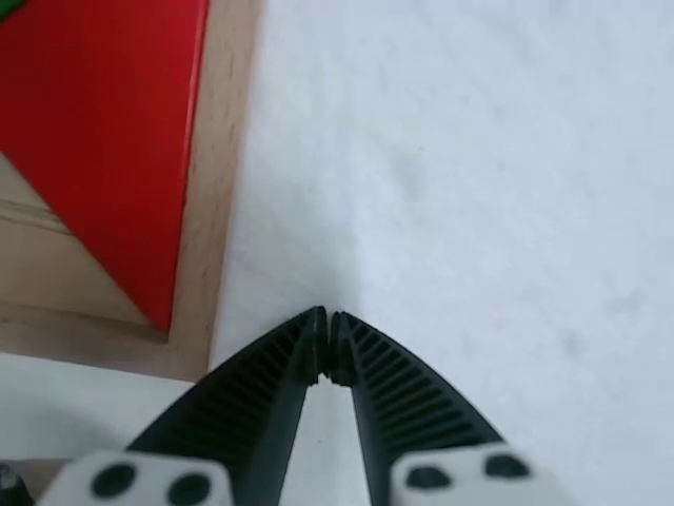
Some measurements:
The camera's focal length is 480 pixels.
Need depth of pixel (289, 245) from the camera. ~12.2 cm.
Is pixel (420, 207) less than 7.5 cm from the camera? Nope.
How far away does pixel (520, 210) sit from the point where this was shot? ~11.8 cm.
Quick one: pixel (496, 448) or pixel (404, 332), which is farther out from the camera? Pixel (404, 332).
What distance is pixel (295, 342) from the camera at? ~11.2 cm.
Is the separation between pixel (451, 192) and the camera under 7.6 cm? Nope.
